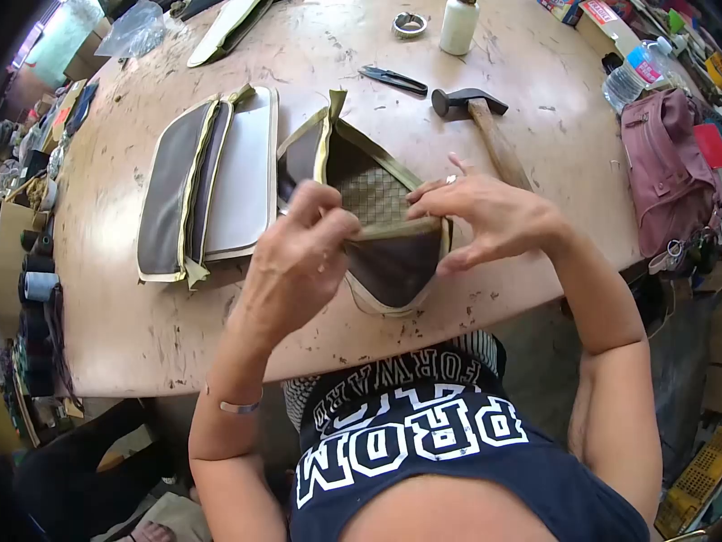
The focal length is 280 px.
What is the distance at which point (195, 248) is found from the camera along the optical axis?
0.254 m

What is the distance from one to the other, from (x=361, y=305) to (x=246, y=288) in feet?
0.409

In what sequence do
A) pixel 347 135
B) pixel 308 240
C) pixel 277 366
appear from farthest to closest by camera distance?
1. pixel 277 366
2. pixel 347 135
3. pixel 308 240

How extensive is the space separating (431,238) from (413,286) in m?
0.052

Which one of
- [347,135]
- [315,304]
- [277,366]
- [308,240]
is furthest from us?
[277,366]

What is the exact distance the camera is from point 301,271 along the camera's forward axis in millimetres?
167

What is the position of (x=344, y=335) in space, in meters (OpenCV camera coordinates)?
(-0.017, 0.066, 0.278)

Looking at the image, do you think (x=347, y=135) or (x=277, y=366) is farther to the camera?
(x=277, y=366)

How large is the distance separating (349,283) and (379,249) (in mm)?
50

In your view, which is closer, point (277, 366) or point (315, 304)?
point (315, 304)

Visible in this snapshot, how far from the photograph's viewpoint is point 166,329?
0.300 meters

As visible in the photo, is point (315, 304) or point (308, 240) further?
point (315, 304)

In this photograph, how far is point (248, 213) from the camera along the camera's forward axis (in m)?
0.280

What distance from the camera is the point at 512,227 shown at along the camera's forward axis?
0.564ft

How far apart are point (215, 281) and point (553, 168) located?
44.0cm

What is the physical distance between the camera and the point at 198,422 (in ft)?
0.647

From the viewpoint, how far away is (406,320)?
0.275 m

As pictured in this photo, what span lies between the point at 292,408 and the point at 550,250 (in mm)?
436

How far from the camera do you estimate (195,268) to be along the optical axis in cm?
24.5

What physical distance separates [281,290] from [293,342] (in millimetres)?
128

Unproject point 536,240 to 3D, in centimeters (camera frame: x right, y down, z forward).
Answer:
(12.7, -2.3, 17.2)

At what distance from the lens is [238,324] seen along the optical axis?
0.609 feet

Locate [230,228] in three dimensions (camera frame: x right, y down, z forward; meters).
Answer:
(-0.143, -0.046, 0.277)
